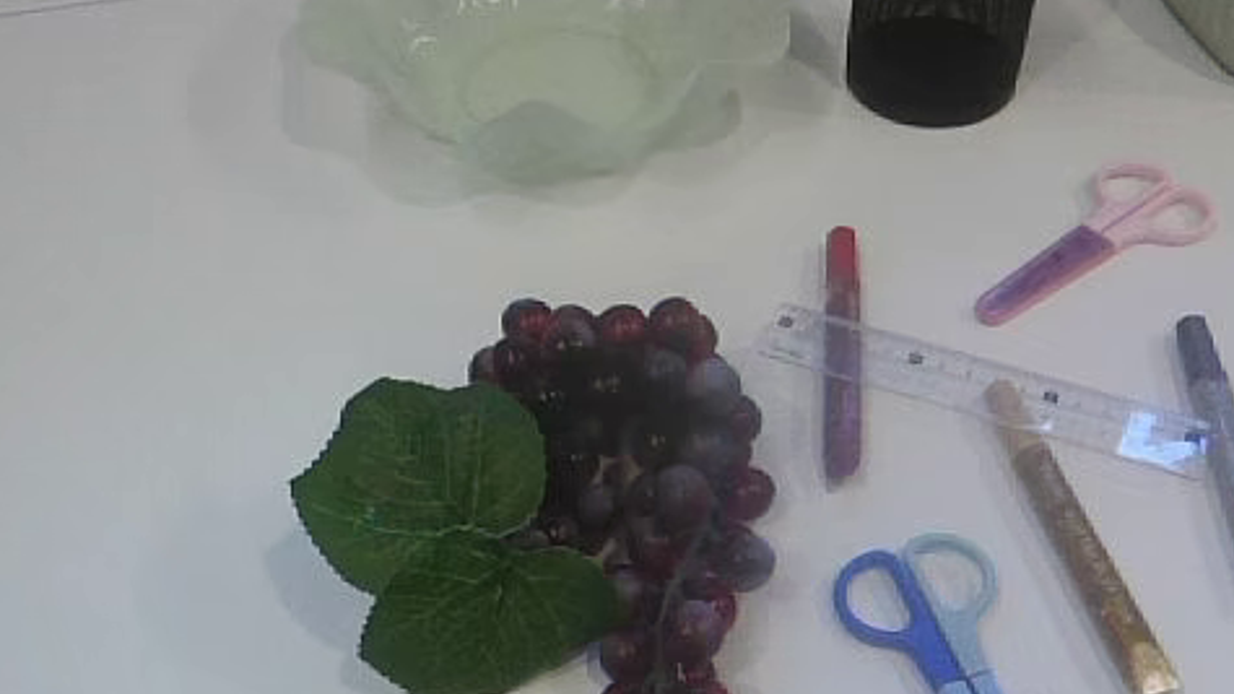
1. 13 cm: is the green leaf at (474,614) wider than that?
No
